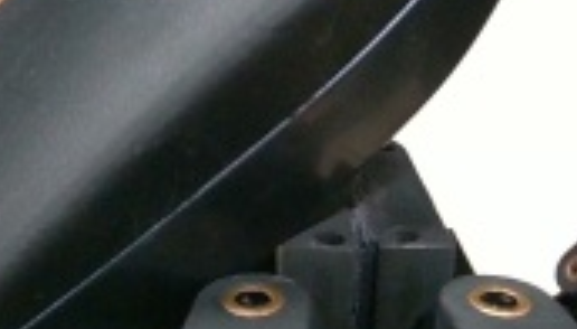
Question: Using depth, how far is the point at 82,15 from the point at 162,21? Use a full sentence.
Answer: The point at 162,21 lies at a distance from the point at 82,15 of about 1 cm.

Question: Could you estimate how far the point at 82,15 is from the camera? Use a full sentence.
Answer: Looking through the camera, the point at 82,15 is about 8 cm away.

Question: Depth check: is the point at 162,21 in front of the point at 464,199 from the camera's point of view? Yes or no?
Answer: Yes.

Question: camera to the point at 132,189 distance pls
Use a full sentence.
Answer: The distance from the camera to the point at 132,189 is 7 cm.

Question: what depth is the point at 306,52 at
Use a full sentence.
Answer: The z-distance from the camera to the point at 306,52 is 8 cm.

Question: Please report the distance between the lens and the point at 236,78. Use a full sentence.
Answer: Seen from the camera, the point at 236,78 lies at a depth of 8 cm.

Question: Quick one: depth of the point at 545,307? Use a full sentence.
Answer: The estimated depth of the point at 545,307 from the camera is 8 cm.

